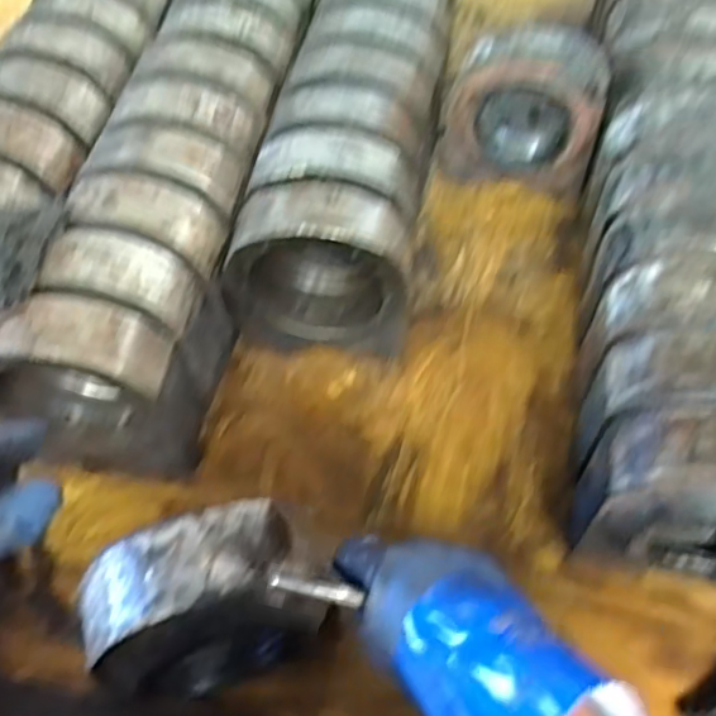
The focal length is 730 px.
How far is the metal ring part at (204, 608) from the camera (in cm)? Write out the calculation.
Opposite edges: (79, 605), (328, 605)
Physical size: about 22.8 cm
Size in pixels = 328 - 79 = 249 px
Depth = focal length * physical size / size in pixels = 730 * 22.8 / 249 = 66.8 cm
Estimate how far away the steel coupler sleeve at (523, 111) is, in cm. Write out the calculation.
Opposite edges: (552, 23), (554, 194)
Physical size: about 26.0 cm
Size in pixels = sqrt((554 - 552)^2 + (194 - 23)^2) = 171 px
Depth = focal length * physical size / size in pixels = 730 * 26.0 / 171 = 111.0 cm
